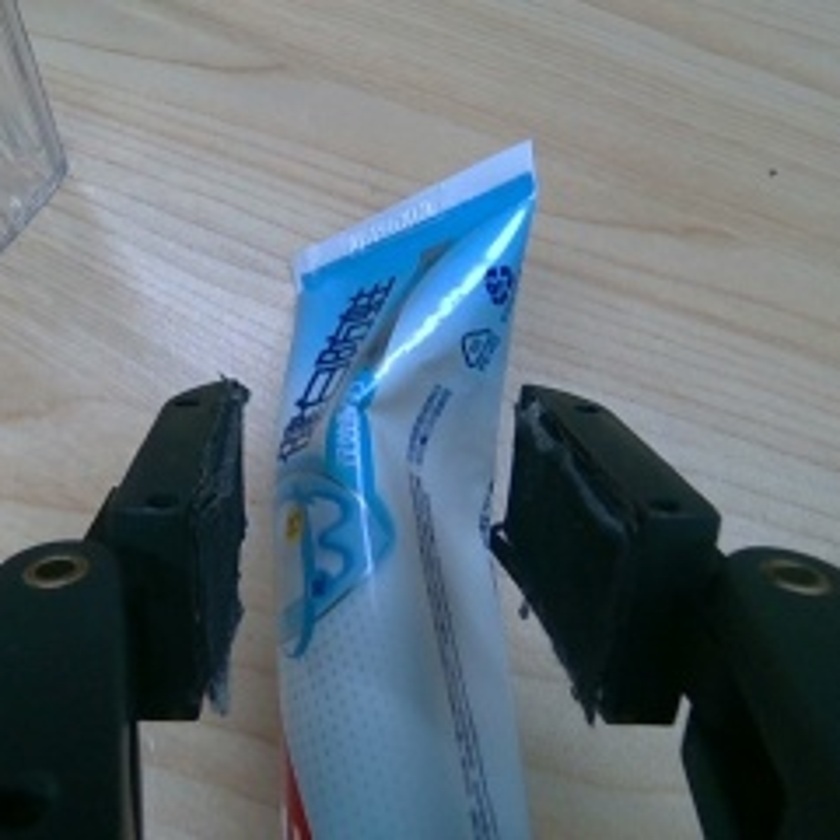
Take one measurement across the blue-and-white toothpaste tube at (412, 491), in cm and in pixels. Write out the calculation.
Real span ≈ 3.1 cm
Edge pixels: (277, 490), (487, 492)
Apparent span = √((487 − 277)² + (492 − 490)²) = 210 px
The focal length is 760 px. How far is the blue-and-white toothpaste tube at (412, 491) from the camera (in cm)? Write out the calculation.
Distance = focal length × real span ÷ apparent span = 760 × 3.1 ÷ 210 = 11.2 cm
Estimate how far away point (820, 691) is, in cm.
5.5
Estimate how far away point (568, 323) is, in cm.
16.5
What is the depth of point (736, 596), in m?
0.067
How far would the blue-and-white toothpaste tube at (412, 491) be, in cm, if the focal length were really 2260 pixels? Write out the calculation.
Distance = focal length × real span ÷ apparent span = 2260 × 3.1 ÷ 210 = 33.4 cm
